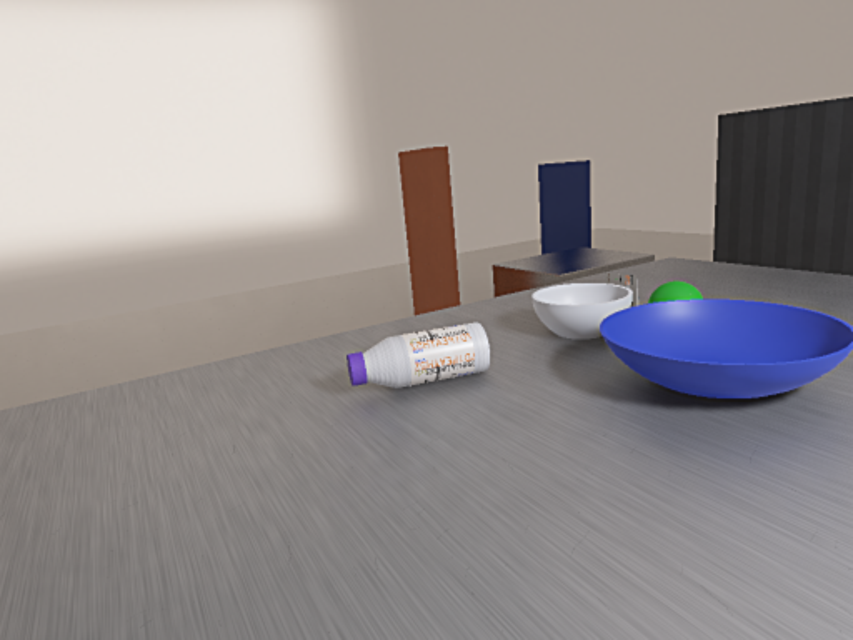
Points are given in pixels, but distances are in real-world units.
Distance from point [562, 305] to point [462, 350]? Around 14.0 cm.
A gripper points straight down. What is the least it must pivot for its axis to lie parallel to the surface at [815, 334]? Around 35°.
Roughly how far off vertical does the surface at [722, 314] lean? Around 32°.
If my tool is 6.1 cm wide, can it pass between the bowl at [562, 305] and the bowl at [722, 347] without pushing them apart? No.
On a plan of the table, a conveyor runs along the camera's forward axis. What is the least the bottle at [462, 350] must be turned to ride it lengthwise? Around 75°.
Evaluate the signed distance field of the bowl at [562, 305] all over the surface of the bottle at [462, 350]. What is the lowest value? Around 9.7 cm.
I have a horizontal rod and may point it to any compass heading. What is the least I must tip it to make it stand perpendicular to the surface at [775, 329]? Around 40°.
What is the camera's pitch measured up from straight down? Around 75°.
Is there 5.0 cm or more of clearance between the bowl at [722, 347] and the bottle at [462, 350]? Yes.
